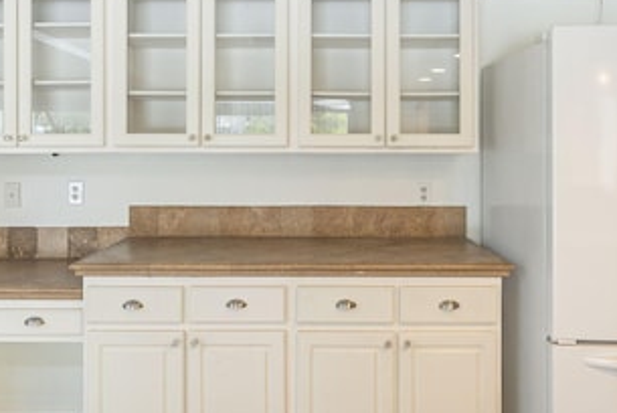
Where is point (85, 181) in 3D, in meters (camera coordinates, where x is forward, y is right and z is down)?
(3.13, -1.12, -0.14)

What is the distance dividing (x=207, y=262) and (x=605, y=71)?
1.65 meters

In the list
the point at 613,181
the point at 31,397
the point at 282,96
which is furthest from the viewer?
the point at 31,397

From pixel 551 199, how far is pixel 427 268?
0.54 metres

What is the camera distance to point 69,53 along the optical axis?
2.76m

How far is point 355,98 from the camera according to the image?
2755 mm

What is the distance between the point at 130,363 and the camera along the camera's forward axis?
8.26 ft

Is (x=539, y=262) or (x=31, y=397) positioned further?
(x=31, y=397)

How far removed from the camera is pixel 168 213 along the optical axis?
3.13 metres

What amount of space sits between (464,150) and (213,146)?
111 centimetres

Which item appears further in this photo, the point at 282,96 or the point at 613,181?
the point at 282,96

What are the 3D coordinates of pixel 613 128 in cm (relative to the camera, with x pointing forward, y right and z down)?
(216, 108, -28)

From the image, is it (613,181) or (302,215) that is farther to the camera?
(302,215)

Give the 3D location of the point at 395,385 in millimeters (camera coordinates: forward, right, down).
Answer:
(2505, 341, 689)

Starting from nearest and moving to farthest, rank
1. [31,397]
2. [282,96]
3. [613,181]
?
1. [613,181]
2. [282,96]
3. [31,397]

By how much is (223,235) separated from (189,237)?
0.17 metres

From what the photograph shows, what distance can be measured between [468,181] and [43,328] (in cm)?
205

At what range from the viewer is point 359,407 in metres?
2.52

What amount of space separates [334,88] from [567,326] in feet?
4.43

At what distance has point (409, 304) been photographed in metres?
2.48

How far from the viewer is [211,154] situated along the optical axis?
308 centimetres

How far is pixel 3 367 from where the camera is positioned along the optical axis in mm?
3232

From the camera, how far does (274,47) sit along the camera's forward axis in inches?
107
